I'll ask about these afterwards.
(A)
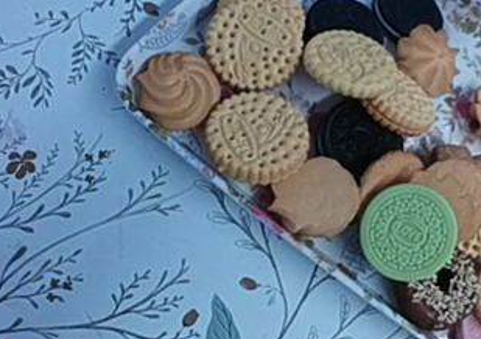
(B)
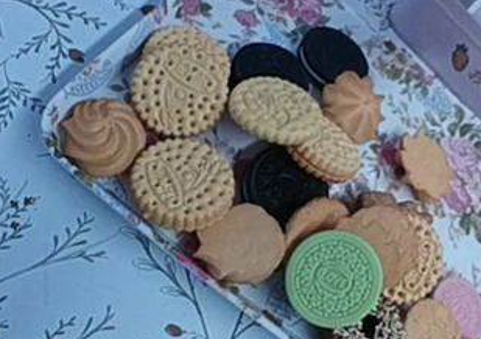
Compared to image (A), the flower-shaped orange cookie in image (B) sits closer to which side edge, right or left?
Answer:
left
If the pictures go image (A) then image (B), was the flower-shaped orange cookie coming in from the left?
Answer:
no
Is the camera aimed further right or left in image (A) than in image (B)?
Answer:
left
